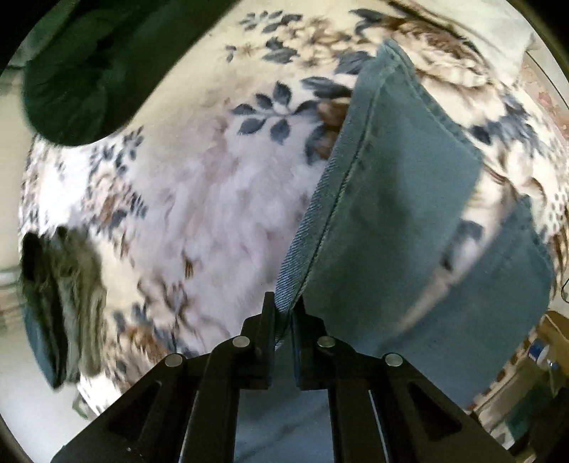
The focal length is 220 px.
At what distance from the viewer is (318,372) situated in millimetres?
59

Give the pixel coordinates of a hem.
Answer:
[427,97]

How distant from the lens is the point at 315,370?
2.35 inches

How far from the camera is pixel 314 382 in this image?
5.6cm

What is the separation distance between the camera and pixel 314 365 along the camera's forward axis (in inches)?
2.43
